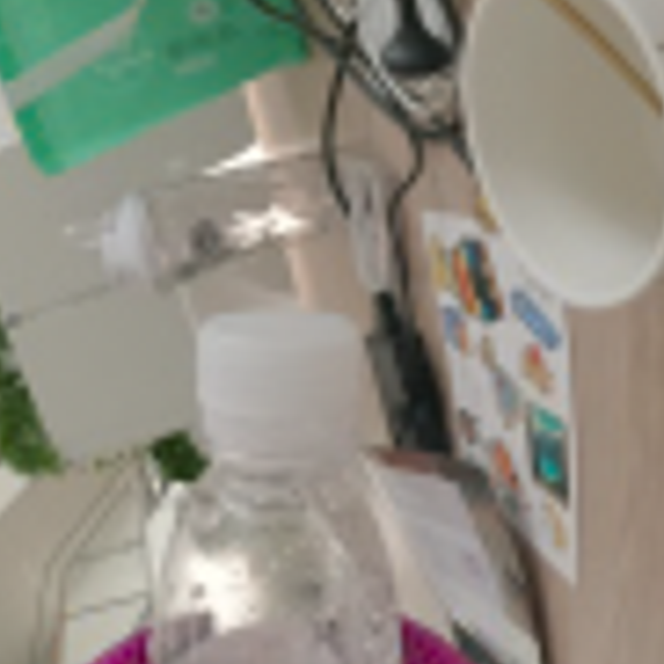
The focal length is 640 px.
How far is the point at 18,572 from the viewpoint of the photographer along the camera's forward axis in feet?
17.07

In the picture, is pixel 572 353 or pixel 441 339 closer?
pixel 572 353

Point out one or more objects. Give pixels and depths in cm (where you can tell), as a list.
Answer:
- white cup (660, 127)
- sticker sheet (529, 361): 32.8 cm
- green chair (120, 10): 41.8 cm

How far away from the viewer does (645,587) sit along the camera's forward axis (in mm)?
261

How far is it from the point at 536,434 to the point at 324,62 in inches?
12.84

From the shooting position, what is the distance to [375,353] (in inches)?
20.05

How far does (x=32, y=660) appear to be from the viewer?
505.1cm

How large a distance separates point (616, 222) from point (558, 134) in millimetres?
30

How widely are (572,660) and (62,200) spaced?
2.56m

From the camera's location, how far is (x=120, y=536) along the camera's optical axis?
560.2 cm

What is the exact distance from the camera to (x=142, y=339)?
270.0cm

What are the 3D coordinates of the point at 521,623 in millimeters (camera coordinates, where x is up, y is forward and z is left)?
(-194, 386, -132)

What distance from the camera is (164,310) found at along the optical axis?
269.9 cm

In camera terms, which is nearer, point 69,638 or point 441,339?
point 441,339

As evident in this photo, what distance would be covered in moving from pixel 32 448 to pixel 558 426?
2.87 meters

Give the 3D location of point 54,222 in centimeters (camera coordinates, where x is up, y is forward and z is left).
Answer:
(47.1, 245.7, 114.5)

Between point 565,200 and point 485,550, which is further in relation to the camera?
point 485,550

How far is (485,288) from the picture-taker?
1.156ft
